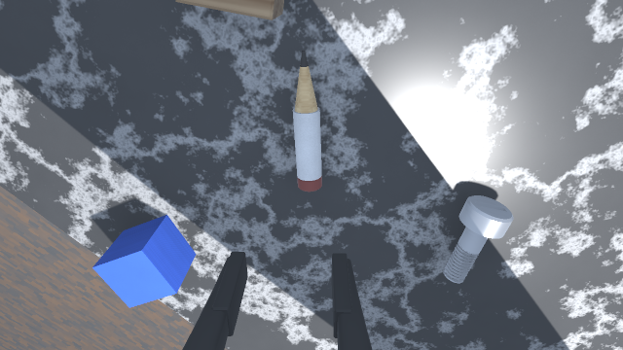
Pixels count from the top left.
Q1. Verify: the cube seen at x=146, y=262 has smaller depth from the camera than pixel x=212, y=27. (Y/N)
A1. N.

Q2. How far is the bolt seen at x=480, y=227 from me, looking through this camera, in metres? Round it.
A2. ~0.23 metres.

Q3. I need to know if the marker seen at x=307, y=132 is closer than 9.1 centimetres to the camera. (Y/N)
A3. N.

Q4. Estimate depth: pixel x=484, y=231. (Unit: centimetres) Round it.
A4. ~23 centimetres.

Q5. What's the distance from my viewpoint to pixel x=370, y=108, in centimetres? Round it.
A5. ~23 centimetres.

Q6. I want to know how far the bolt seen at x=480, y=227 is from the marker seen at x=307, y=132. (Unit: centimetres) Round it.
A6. ~13 centimetres.

